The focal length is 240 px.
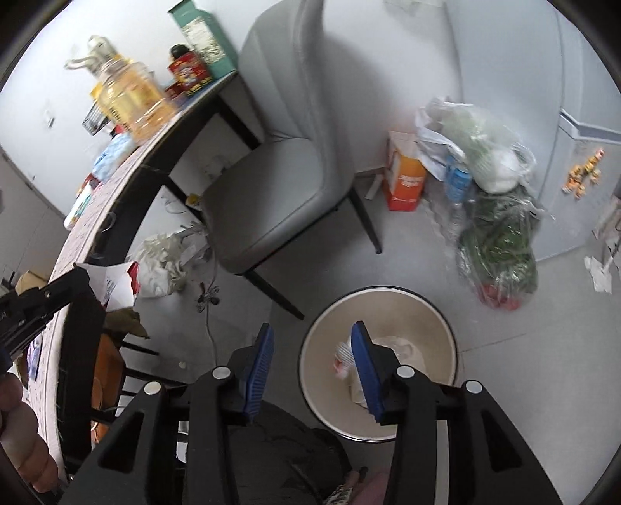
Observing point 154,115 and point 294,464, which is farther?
point 154,115

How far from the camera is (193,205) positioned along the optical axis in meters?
0.98

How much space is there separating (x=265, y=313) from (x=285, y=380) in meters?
0.28

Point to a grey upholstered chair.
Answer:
[280, 175]

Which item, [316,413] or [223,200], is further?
[223,200]

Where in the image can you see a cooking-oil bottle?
(132,101)

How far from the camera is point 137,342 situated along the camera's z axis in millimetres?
1189

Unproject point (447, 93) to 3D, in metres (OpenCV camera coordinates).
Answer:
(0.510, -0.644, 0.598)

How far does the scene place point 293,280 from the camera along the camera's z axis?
96.1cm

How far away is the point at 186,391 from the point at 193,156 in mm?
1099

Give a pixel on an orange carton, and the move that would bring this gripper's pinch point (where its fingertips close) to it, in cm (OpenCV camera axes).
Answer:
(405, 183), offset (34.3, -33.9, 65.1)

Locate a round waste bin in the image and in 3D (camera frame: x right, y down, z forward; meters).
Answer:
[443, 334], at (0.198, 0.101, 0.307)

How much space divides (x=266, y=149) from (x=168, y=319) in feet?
3.46

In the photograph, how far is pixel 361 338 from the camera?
10.4 cm

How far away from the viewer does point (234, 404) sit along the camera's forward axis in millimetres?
64

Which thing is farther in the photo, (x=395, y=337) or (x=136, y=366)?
(x=136, y=366)

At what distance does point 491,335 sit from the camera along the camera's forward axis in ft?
1.87

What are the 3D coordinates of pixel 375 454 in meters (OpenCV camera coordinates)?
(0.200, 0.573, 0.542)

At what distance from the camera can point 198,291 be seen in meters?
1.17

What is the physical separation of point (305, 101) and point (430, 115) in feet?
1.73

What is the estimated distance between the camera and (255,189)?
1.987 feet
